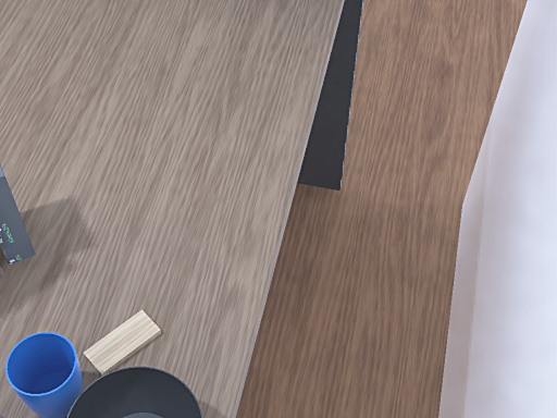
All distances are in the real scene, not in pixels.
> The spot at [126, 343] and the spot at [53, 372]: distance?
7 centimetres
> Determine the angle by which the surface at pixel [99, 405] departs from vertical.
30 deg
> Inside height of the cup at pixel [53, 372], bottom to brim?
6 centimetres
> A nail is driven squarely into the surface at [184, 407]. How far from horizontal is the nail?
29 deg
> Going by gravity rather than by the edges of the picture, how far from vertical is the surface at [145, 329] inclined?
90 deg
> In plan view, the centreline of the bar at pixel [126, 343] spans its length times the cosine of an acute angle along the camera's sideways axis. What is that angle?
42 deg
